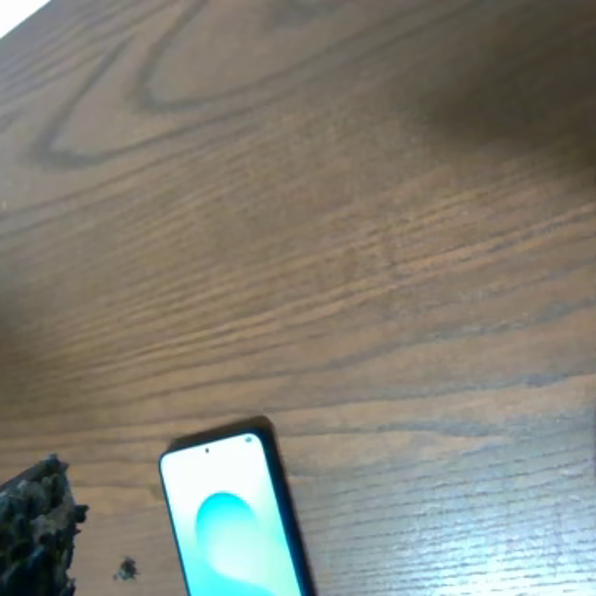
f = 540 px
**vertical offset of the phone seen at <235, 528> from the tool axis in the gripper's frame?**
6.3 inches down

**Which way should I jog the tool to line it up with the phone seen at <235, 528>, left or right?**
left

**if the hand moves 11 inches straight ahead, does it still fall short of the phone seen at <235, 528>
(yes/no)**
no

